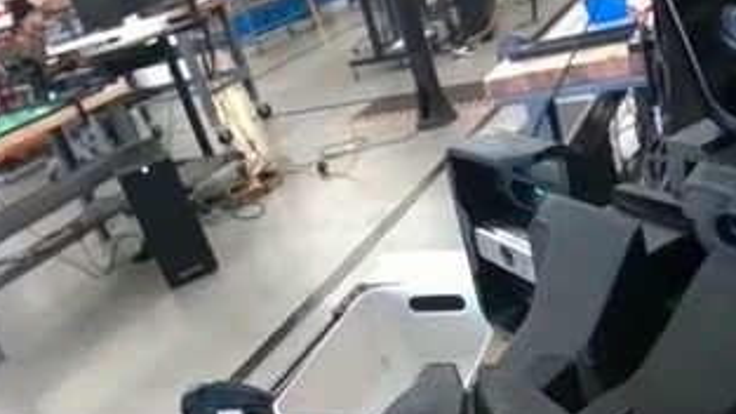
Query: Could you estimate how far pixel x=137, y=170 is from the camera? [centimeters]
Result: 351.9 centimeters
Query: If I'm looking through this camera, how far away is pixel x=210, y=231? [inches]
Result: 168.3 inches
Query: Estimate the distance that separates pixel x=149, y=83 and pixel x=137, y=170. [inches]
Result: 55.0 inches
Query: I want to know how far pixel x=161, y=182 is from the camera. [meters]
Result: 3.560 meters
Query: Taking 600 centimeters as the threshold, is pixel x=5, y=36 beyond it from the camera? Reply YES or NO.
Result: NO
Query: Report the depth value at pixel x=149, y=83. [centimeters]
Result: 475.8 centimeters
